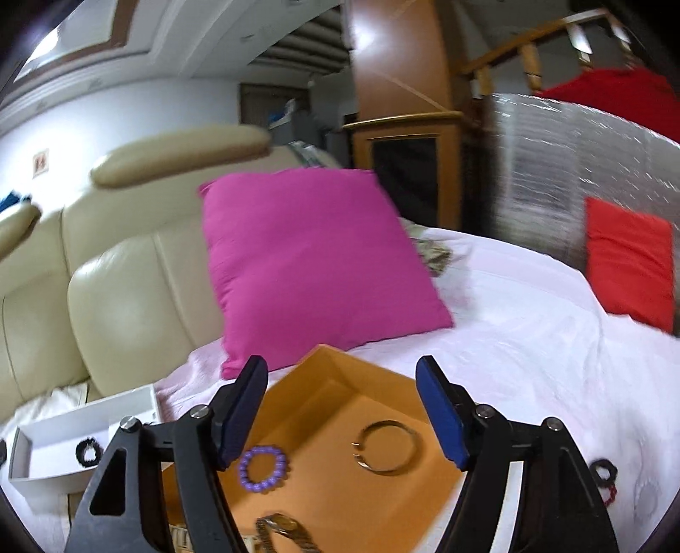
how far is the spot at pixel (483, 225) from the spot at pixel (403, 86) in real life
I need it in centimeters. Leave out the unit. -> 58.2
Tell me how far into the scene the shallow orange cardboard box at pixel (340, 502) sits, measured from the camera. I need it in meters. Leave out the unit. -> 0.173
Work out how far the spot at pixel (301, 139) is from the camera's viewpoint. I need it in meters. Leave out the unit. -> 3.653
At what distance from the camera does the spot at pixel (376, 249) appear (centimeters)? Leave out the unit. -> 39.7
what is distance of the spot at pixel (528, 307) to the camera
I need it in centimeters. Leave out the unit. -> 40.2
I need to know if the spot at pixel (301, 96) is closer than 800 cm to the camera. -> yep
